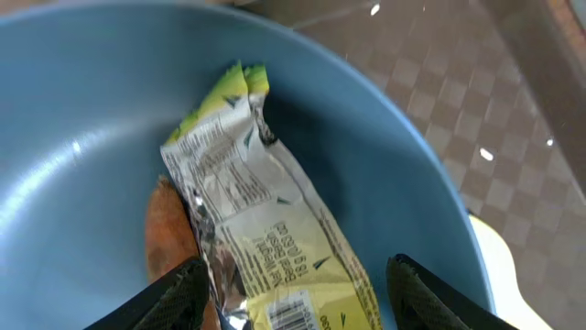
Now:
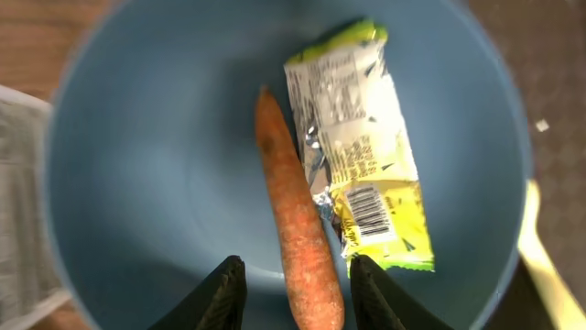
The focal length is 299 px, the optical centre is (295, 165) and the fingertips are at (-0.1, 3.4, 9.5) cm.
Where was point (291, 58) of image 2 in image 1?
[170, 136]
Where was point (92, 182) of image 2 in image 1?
out of view
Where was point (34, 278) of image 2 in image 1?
out of view
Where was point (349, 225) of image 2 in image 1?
out of view
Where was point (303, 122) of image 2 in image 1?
[194, 219]
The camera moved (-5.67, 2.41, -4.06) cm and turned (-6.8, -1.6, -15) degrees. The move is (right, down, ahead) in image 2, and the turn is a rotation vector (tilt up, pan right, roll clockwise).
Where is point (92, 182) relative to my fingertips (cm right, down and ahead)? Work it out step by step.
Match in image 1: out of view, so can't triangulate
Depth ~ 13.0 cm
Right of the camera ~ -9.0 cm
Down from the camera ~ 0.8 cm
From the fingertips = (right, down, depth) - fingertips = (-9.0, 0.8, 13.0) - (-0.1, 3.4, 9.5) = (-8.9, -2.6, 3.5) cm
If I closed now, would that point be between the fingertips? no
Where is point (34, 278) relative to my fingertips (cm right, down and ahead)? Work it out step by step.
Match in image 1: out of view, so can't triangulate
Depth ~ 12.8 cm
Right of the camera ~ -11.4 cm
Down from the camera ~ 4.9 cm
From the fingertips = (right, down, depth) - fingertips = (-11.4, 4.9, 12.8) - (-0.1, 3.4, 9.5) = (-11.3, 1.5, 3.3) cm
If I closed now, would that point be between the fingertips? no
